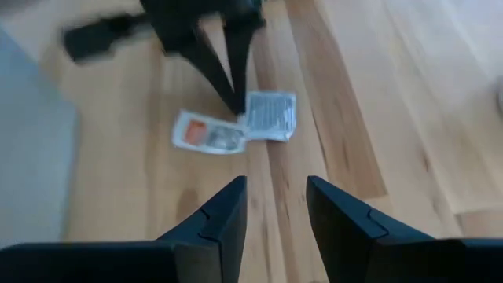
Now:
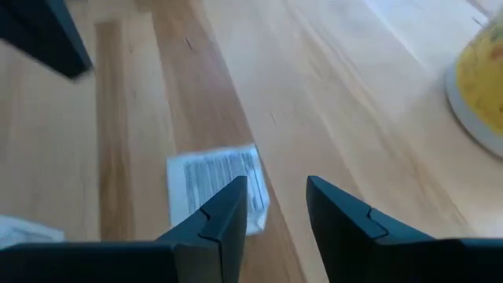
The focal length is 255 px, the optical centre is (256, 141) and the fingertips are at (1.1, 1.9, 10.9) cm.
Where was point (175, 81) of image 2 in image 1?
[307, 58]
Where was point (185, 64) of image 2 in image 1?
[312, 45]
